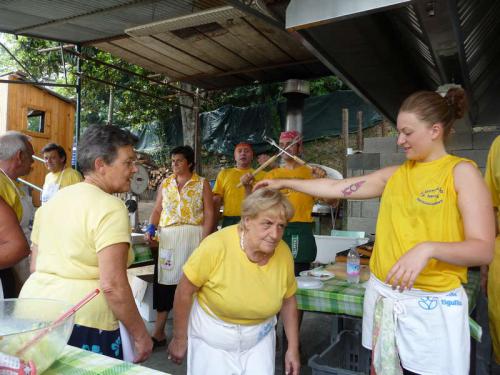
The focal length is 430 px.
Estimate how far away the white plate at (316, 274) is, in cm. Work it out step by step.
Edge pixels: (301, 272), (334, 277)
Actual span ~ 21.7 cm
Span in pixels = sqrt((334 - 301)**2 + (277 - 272)**2) = 33 px
Depth = focal length * actual span / span in pixels = 430 * 21.7 / 33 = 282.8 cm
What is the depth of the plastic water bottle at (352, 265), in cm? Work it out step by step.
Edge pixels: (353, 246), (353, 283)
Actual span ~ 22.7 cm
Span in pixels = 283 - 246 = 37 px
Depth = focal length * actual span / span in pixels = 430 * 22.7 / 37 = 263.8 cm
